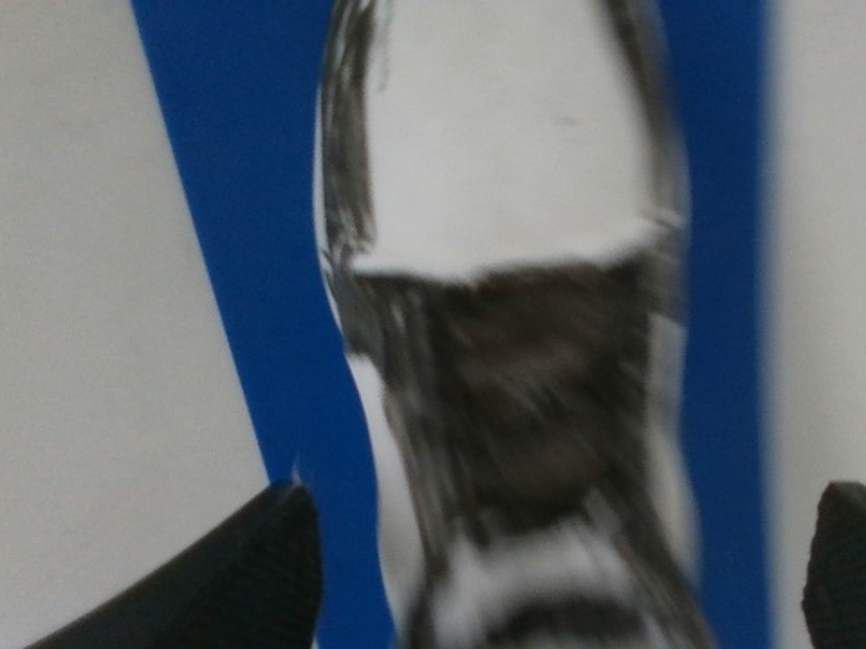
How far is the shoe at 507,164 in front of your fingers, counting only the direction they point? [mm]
21mm
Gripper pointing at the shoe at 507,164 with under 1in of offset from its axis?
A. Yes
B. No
B.
